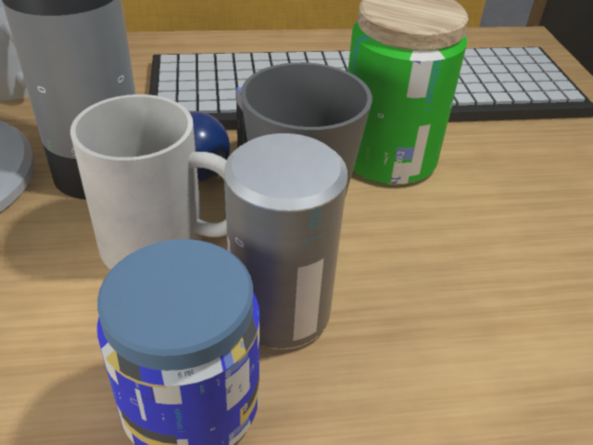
Between the can at 286,231 and the jar at 181,343, the nearer to the camera turns out to be the jar.
The z-distance from the camera to point 99,23 is 16 inches.
In terms of distance to the camera, between the mug at 142,184 and point 431,125 the larger belongs to point 431,125.
The estimated distance from the can at 286,231 to the jar at 181,343 is 3 inches.
